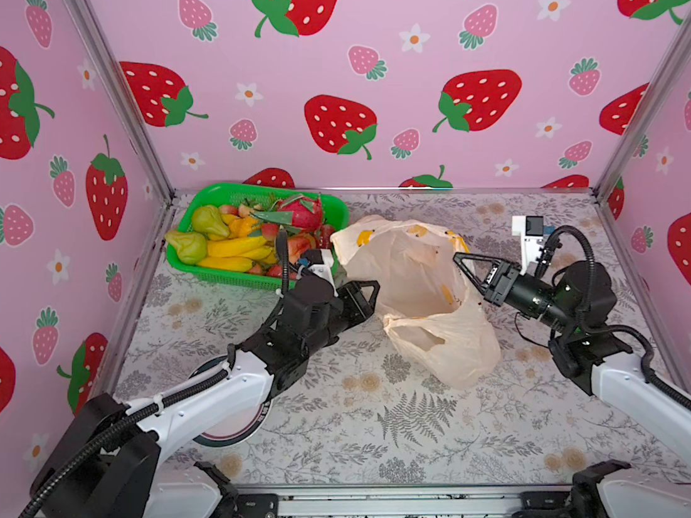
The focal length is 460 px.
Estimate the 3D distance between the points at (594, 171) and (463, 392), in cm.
72.5
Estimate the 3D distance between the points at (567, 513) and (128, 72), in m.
1.21
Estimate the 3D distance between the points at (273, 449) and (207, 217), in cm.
51.6
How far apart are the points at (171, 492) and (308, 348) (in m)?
0.24
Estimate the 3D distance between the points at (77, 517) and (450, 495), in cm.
58.6
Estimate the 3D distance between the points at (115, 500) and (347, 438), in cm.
49.2
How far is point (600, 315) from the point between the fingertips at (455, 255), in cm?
22.7
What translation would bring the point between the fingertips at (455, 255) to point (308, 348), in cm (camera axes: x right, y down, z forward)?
-23.0, 13.1, -8.4
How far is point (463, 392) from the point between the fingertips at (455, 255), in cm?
31.3
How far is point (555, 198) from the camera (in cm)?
124.1
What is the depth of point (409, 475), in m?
0.80
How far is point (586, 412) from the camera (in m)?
0.87
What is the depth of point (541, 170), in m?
1.24
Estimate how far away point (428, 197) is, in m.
1.24
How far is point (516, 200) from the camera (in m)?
1.23
